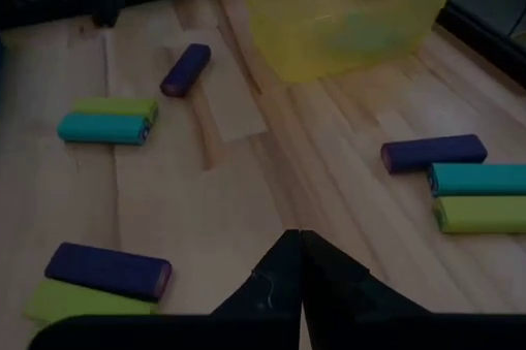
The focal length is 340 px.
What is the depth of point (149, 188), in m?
0.264
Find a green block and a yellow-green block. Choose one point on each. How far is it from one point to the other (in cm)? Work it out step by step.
Green block: pixel (62, 299), depth ≈ 19.8 cm
Yellow-green block: pixel (468, 215), depth ≈ 22.3 cm
Difference in the image plane ≈ 26.1 cm
Depth difference = 22.3 − 19.8 = 2.5 cm
Straight-line distance = √(difference in the image plane² + depth difference²) = √(26.1² + 2.5²) = 26.2 cm
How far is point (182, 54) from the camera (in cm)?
35.9
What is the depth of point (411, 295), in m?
0.205
